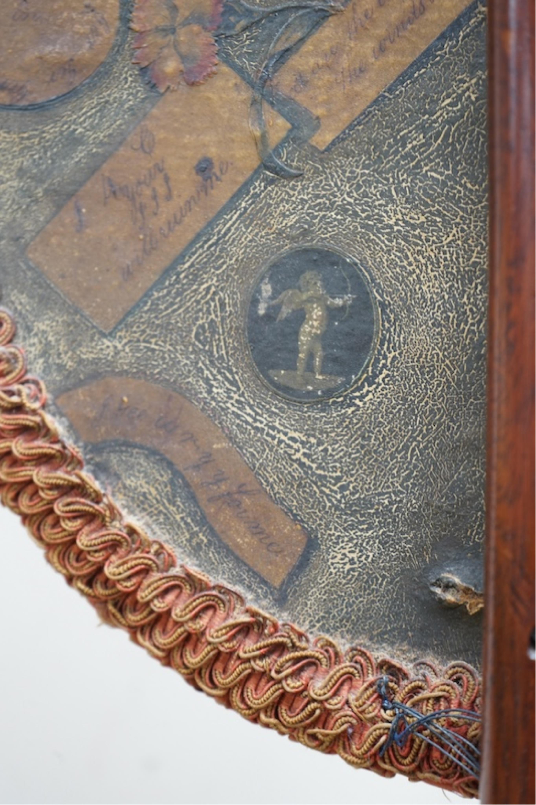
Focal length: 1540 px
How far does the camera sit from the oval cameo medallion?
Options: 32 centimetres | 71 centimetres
32 centimetres
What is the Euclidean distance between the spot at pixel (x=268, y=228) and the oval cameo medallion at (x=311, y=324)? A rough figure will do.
2 centimetres.
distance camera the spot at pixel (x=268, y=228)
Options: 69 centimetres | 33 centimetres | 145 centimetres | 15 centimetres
33 centimetres
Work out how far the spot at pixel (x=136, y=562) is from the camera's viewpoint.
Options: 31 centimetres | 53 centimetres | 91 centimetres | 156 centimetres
31 centimetres
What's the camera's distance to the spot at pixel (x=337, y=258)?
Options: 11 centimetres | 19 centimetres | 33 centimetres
33 centimetres
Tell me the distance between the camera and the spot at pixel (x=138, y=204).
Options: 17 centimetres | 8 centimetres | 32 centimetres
32 centimetres
